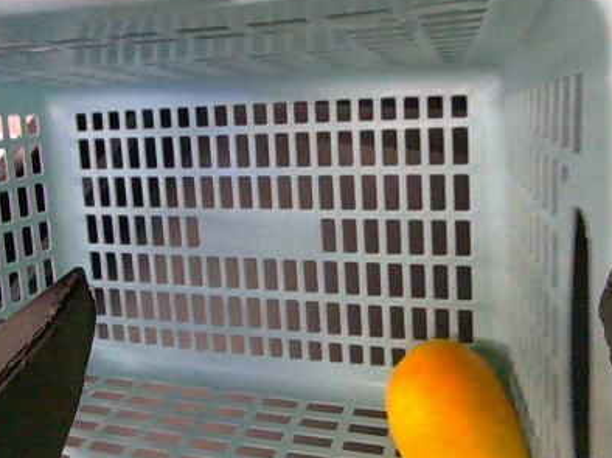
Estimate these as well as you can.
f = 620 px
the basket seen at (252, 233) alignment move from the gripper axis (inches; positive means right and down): -1.1, +7.6
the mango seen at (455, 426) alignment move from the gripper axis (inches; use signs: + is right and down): +3.0, +7.6
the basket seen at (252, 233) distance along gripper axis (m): 0.258
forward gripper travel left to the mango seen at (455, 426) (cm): 11.2
